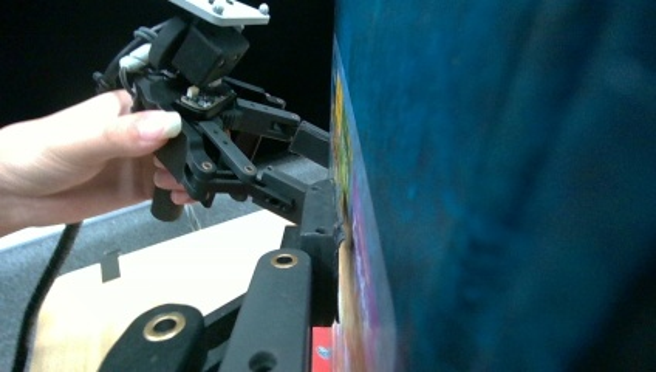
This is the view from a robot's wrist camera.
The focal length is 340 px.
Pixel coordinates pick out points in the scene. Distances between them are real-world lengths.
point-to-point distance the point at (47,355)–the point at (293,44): 127 centimeters
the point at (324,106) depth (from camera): 163 centimeters
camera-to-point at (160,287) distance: 40 centimeters
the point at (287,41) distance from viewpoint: 133 centimeters
